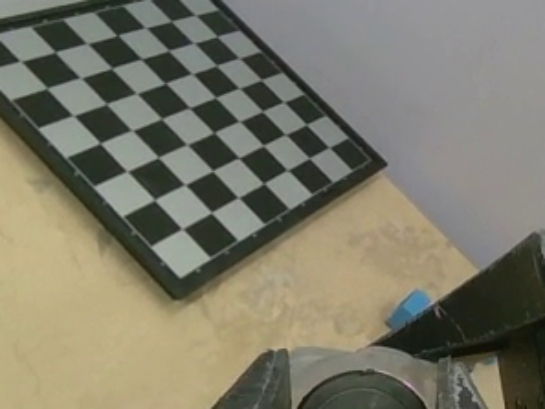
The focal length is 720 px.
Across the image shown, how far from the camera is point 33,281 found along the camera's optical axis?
1.904 feet

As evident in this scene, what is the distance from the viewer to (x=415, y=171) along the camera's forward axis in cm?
81.1

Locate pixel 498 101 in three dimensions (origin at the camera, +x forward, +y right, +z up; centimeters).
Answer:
(71.6, 23.1, 10.7)

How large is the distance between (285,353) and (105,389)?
43.4 centimetres

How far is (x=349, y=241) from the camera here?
28.79 inches

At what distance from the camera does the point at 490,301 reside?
0.184m

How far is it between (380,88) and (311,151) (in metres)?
0.117

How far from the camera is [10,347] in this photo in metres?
0.542

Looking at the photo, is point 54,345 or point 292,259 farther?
point 292,259

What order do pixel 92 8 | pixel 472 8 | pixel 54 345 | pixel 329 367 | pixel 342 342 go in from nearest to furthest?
1. pixel 329 367
2. pixel 54 345
3. pixel 342 342
4. pixel 472 8
5. pixel 92 8

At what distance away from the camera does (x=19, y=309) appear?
1.846ft

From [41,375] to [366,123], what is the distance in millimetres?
458

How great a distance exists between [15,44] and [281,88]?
0.263 meters

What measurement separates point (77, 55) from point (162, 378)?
329 millimetres

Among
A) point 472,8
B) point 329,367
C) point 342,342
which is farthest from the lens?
point 472,8

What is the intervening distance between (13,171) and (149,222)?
117mm

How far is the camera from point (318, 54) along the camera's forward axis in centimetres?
84.9

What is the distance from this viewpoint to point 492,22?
0.695 m

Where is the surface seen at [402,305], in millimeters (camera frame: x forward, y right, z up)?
(665, 123, -95)

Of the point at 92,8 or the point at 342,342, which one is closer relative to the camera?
the point at 342,342

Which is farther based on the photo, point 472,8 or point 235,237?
point 472,8

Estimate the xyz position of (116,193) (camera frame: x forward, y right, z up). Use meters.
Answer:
(0.637, -0.128, 0.008)

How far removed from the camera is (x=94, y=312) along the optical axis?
582mm
